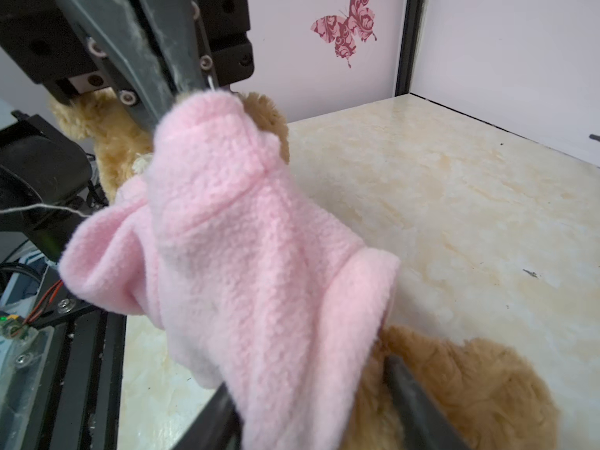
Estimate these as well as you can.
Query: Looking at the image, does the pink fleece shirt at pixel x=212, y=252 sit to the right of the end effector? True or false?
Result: false
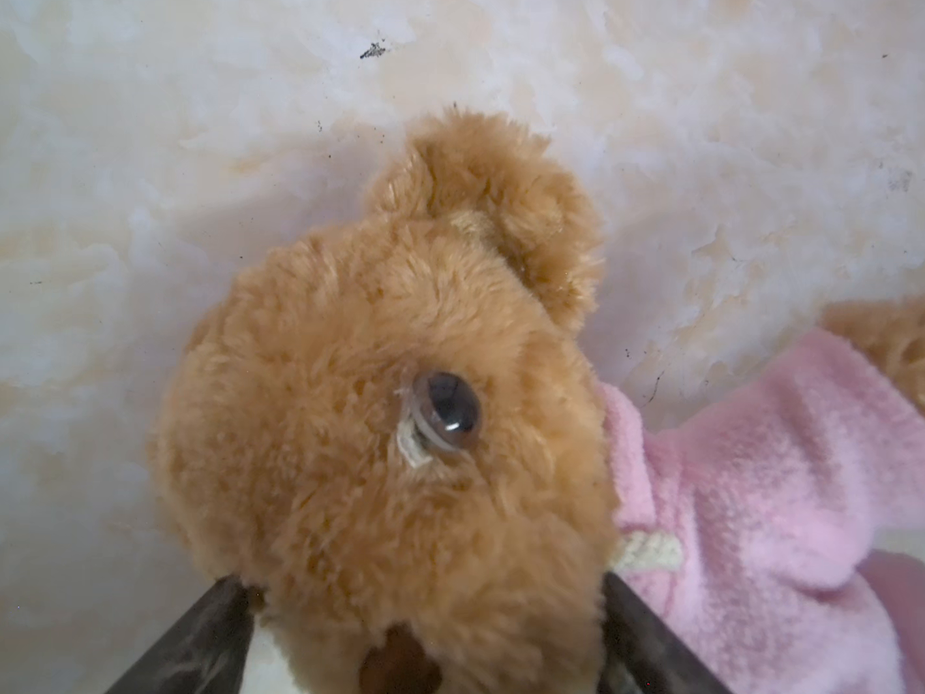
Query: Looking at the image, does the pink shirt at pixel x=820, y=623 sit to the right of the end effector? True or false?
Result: true
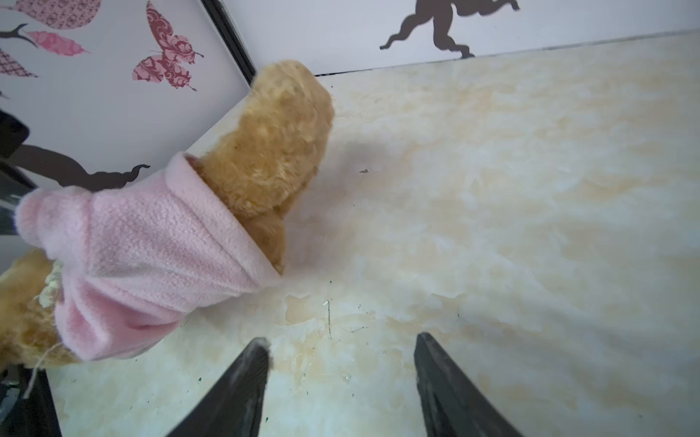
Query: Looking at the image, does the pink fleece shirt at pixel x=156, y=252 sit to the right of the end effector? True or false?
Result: false
